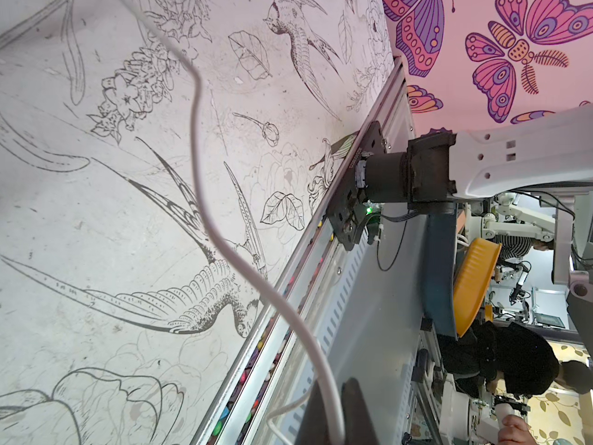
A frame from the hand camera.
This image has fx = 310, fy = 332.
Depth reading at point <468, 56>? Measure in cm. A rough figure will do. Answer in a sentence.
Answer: The z-distance from the camera to point <468, 56> is 52 centimetres.
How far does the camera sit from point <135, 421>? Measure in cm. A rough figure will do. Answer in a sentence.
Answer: The camera sees point <135, 421> at a depth of 19 centimetres.
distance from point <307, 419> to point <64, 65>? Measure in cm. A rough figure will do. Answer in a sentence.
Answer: A straight line from point <307, 419> to point <64, 65> would be 18 centimetres long.
